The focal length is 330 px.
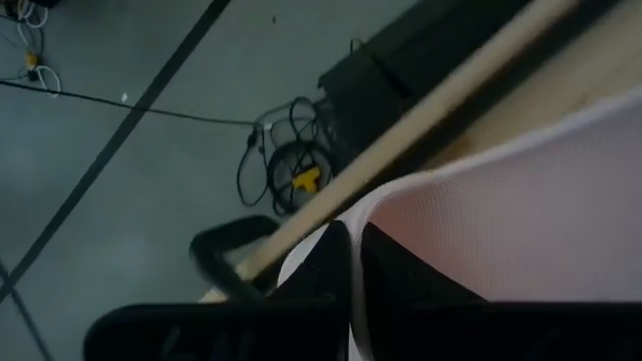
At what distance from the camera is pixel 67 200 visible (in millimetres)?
1838

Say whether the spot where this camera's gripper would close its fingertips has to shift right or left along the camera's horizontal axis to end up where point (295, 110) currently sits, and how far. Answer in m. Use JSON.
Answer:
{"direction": "left", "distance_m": 0.118}

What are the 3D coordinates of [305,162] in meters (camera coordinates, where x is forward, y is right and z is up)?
(1.264, -0.068, 0.081)

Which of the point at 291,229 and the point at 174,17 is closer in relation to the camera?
the point at 291,229

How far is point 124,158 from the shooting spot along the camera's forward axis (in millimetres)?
1644

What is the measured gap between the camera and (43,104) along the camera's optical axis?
1.85 meters

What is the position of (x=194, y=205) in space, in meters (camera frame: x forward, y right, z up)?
(1.498, -0.596, -0.098)

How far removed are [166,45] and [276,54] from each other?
1.955 feet

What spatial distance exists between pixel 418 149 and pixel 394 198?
0.17 meters

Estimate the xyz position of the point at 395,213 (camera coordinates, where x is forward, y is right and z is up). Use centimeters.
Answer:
(12.2, 2.7, -1.1)

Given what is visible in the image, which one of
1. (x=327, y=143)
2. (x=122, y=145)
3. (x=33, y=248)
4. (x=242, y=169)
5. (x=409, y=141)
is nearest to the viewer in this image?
(x=409, y=141)

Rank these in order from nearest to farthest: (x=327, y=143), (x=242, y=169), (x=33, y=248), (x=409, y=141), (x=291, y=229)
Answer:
(x=409, y=141) < (x=291, y=229) < (x=327, y=143) < (x=242, y=169) < (x=33, y=248)

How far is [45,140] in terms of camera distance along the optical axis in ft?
6.14

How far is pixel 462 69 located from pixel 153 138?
5.245ft

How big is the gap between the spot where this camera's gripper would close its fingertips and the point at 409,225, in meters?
0.03

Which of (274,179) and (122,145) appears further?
(122,145)

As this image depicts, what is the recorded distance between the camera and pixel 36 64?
183.9cm

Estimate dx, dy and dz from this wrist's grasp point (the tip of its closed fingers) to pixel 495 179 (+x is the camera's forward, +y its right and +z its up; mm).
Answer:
(7, 52, 20)

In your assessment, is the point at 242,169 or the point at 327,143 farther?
the point at 242,169

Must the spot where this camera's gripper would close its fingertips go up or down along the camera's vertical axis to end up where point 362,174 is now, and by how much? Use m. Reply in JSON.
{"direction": "up", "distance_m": 0.027}

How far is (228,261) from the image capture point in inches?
13.84

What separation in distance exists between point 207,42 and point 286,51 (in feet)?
1.31

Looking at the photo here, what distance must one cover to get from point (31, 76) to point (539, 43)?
2.52 metres

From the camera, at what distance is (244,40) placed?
52.42 inches

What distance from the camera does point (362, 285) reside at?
0.300 ft

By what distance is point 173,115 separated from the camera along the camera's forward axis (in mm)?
1504

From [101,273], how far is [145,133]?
846 millimetres
